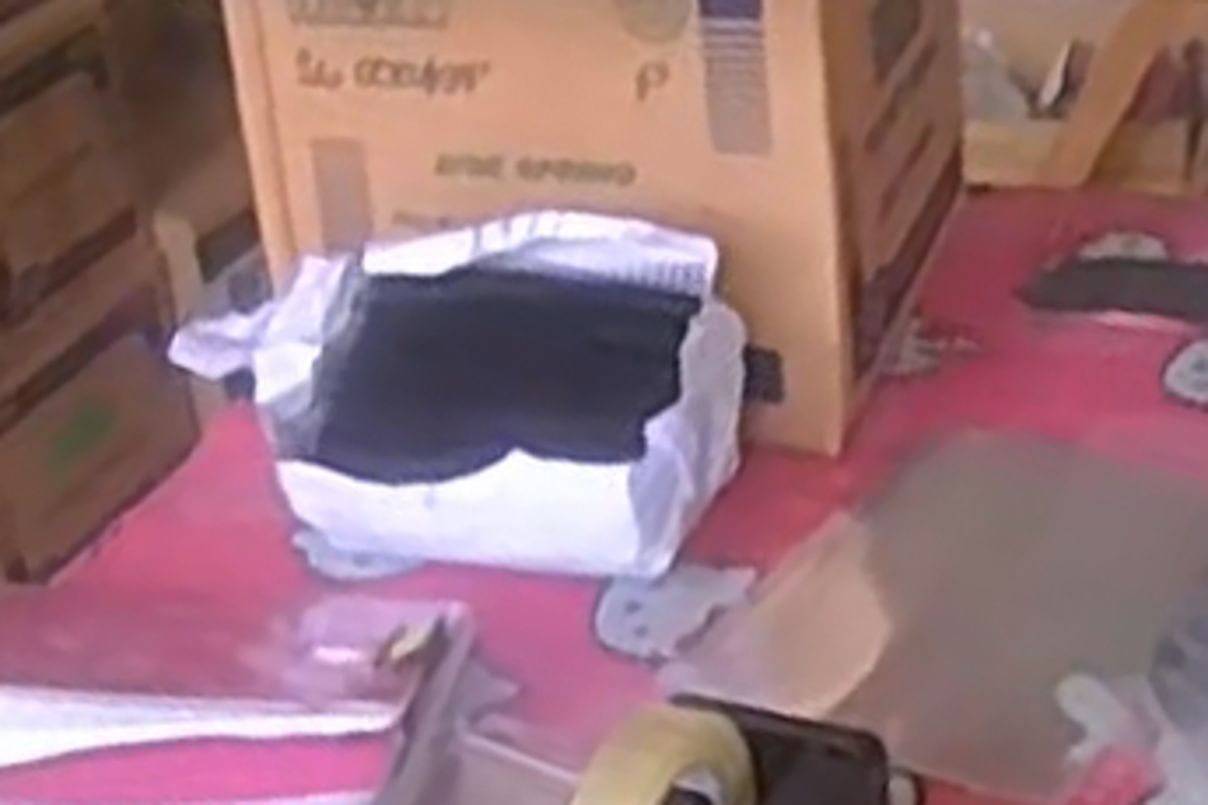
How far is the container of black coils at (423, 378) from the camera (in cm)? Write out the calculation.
Edge pixels: (167, 352), (747, 352)
Actual size ~ 25.3 cm
Size in the image = 747 - 167 = 580 px
Focal length ~ 2360 px
Depth = focal length * actual size / size in the image = 2360 * 25.3 / 580 = 102.9 cm
